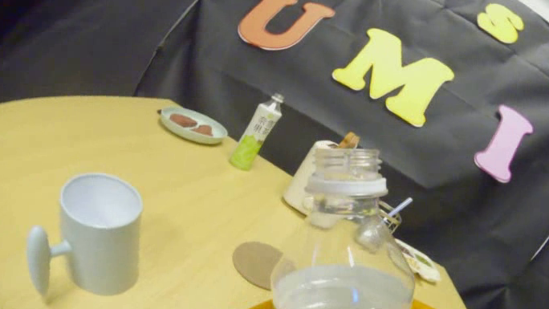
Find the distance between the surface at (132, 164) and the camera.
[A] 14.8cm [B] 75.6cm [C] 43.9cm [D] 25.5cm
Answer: C
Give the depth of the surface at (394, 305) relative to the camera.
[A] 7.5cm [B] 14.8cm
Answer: A
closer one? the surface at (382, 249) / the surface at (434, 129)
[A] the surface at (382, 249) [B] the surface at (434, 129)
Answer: A
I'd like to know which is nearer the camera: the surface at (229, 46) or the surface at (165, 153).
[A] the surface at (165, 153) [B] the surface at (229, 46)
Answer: A
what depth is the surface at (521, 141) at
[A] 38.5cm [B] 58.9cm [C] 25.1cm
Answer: B
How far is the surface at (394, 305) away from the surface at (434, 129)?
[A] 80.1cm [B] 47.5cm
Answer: A
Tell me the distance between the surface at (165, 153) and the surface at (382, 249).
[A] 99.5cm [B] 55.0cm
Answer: B
